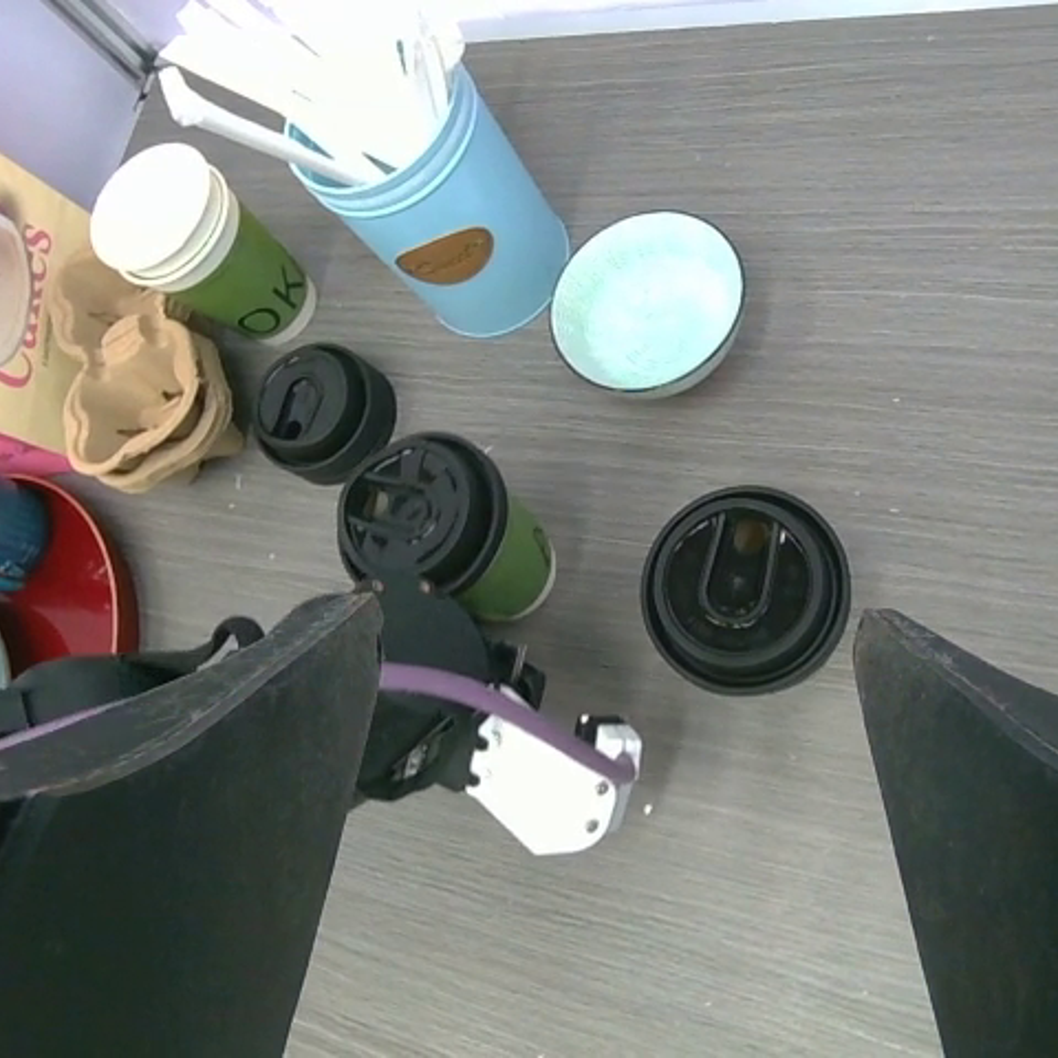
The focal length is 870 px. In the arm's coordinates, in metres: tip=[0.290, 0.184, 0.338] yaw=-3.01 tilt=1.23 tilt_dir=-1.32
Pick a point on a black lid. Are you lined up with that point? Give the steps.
Black lid: pixel (746, 585)
Going straight down, the gripper lands at: (822, 765)
Offset right in the picture ≈ -0.014 m
Offset up in the picture ≈ 0.064 m
Picture right, in the arm's axes = (cos(yaw), sin(yaw)) = (cos(-3.01), sin(-3.01)) = (-0.991, -0.131)
Picture up, in the arm's axes = (-sin(yaw), cos(yaw)) = (0.131, -0.991)
Move = offset right × picture right + offset up × picture up = -0.014 × (-0.991, -0.131) + 0.064 × (0.131, -0.991) = (0.022, -0.062) m
Target = tip + move = (0.290, 0.184) + (0.022, -0.062) = (0.312, 0.122) m
Length of the move = √(0.022² + (-0.062)²) = 0.066 m
Lined up (within 0.02 m)? 0.066 ≥ 0.02, so no
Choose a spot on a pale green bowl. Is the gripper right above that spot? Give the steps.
Pale green bowl: pixel (649, 303)
Going straight down, the gripper lands at: (822, 765)
Offset right in the picture ≈ -0.080 m
Offset up in the picture ≈ 0.265 m
Picture right, in the arm's axes = (cos(yaw), sin(yaw)) = (cos(-3.01), sin(-3.01)) = (-0.991, -0.131)
Picture up, in the arm's axes = (-sin(yaw), cos(yaw)) = (0.131, -0.991)
Move = offset right × picture right + offset up × picture up = -0.080 × (-0.991, -0.131) + 0.265 × (0.131, -0.991) = (0.114, -0.252) m
Target = tip + move = (0.290, 0.184) + (0.114, -0.252) = (0.404, -0.068) m
Length of the move = √(0.114² + (-0.252)²) = 0.277 m
Lined up (within 0.02 m)? 0.277 ≥ 0.02, so no
